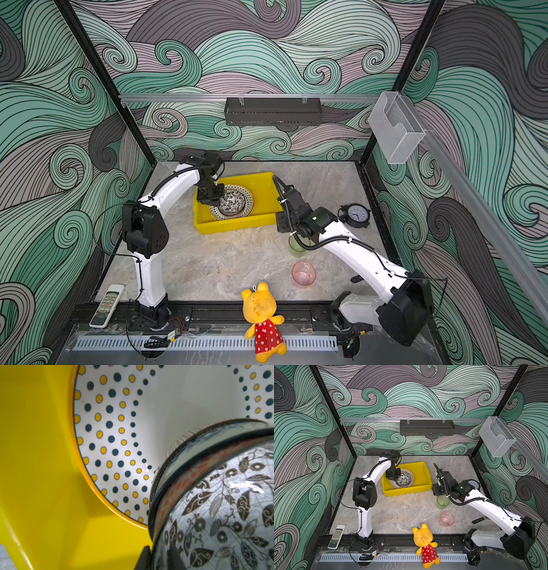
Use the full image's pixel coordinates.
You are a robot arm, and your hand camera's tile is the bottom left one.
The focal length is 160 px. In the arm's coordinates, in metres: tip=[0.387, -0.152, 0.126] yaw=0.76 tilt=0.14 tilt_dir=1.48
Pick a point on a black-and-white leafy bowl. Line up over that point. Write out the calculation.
Black-and-white leafy bowl: at (255, 512)
Spot straight below the gripper: (157, 555)
Offset right in the picture ≈ 0.084 m
Offset up in the picture ≈ -0.004 m
Picture right, in the arm's axes = (cos(yaw), sin(yaw)) = (cos(0.76), sin(0.76)) = (0.725, 0.689)
Picture up, in the arm's axes = (-sin(yaw), cos(yaw)) = (-0.689, 0.725)
Move = offset right × picture right + offset up × picture up = 0.084 × (0.725, 0.689) + (-0.004) × (-0.689, 0.725) = (0.064, 0.055) m
Goal = tip + move = (0.387, -0.152) + (0.064, 0.055) = (0.451, -0.097) m
Distance to move = √(0.064² + 0.055²) = 0.084 m
Lined up to begin with (within 0.02 m)? 0.084 ≥ 0.02, so no
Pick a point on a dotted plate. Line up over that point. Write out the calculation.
Dotted plate: at (180, 390)
Spot straight below the gripper: (157, 555)
Offset right in the picture ≈ 0.030 m
Offset up in the picture ≈ 0.085 m
Picture right, in the arm's axes = (cos(yaw), sin(yaw)) = (cos(0.76), sin(0.76)) = (0.725, 0.689)
Picture up, in the arm's axes = (-sin(yaw), cos(yaw)) = (-0.689, 0.725)
Move = offset right × picture right + offset up × picture up = 0.030 × (0.725, 0.689) + 0.085 × (-0.689, 0.725) = (-0.037, 0.082) m
Goal = tip + move = (0.387, -0.152) + (-0.037, 0.082) = (0.350, -0.070) m
Distance to move = √((-0.037)² + 0.082²) = 0.090 m
Lined up to begin with (within 0.02 m)? 0.090 ≥ 0.02, so no
